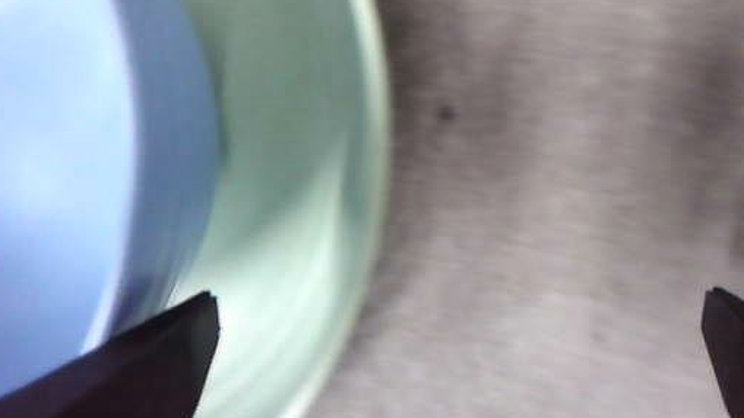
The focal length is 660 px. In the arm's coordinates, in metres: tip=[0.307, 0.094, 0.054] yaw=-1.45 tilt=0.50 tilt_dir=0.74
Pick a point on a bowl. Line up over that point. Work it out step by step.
Bowl: pixel (56, 97)
Going straight down, the gripper lands at: (499, 287)
Offset right in the picture: about -0.108 m
Offset up in the picture: about 0.043 m
Picture right, in the arm's axes = (cos(yaw), sin(yaw)) = (cos(-1.45), sin(-1.45)) = (0.121, -0.993)
Picture up, in the arm's axes = (-sin(yaw), cos(yaw)) = (0.993, 0.121)
Move = offset right * picture right + offset up * picture up = -0.108 * (0.121, -0.993) + 0.043 * (0.993, 0.121) = (0.030, 0.112) m
Target = tip + move = (0.307, 0.094) + (0.030, 0.112) = (0.337, 0.206) m
Distance to move = sqrt(0.030^2 + 0.112^2) = 0.116 m
Lined up to begin with (within 0.02 m)? 0.116 >= 0.02, so no
